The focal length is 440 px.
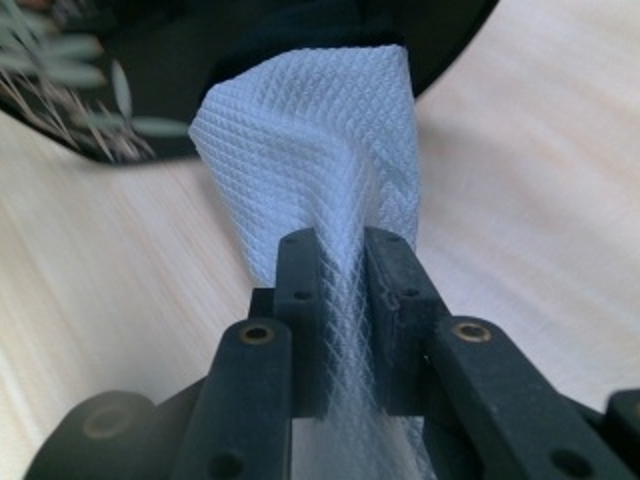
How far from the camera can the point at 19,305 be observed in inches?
5.71

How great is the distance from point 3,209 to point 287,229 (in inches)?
5.02

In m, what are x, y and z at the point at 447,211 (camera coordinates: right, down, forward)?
(0.040, -0.009, 0.140)

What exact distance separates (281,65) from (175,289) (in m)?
0.078

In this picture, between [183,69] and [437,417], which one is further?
[183,69]

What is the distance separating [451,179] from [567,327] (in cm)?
5.6

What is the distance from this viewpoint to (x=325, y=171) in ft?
0.345

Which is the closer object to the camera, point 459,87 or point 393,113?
point 393,113

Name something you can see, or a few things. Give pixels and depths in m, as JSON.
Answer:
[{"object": "cloth", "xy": [319, 151], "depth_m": 0.105}, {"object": "plate", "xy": [119, 91], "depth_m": 0.132}]

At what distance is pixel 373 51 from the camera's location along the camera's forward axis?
105mm

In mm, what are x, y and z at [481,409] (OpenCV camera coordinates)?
(21, 22, 56)

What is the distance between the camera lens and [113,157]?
0.505 ft

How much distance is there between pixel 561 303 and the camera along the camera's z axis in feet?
0.404

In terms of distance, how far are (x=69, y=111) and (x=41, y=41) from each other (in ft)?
0.079

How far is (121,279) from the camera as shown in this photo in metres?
0.144

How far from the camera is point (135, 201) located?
0.520 ft

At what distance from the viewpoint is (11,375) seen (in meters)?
0.134

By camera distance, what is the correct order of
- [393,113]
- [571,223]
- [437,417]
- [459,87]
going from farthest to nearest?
[459,87], [571,223], [393,113], [437,417]
